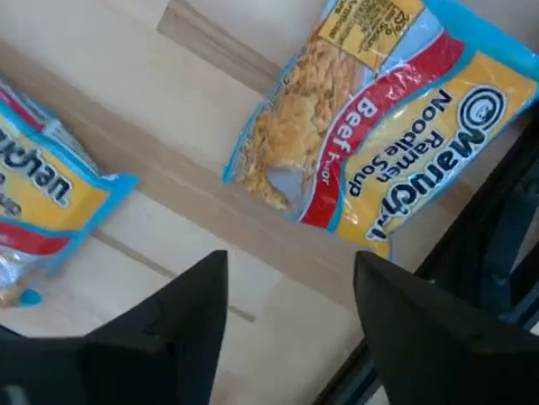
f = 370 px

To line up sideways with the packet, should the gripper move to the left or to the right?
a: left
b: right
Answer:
a
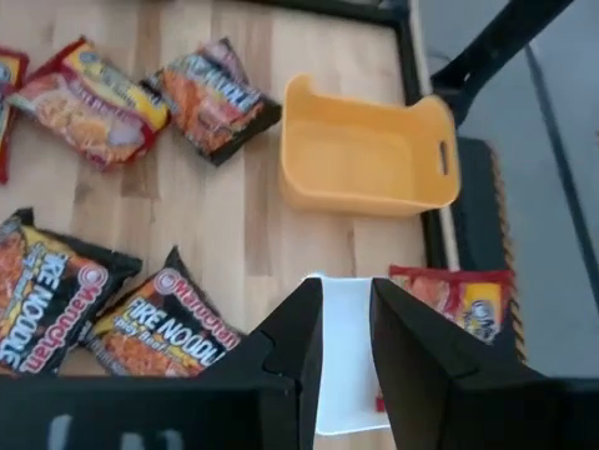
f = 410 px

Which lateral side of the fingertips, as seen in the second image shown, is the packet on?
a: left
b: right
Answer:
a
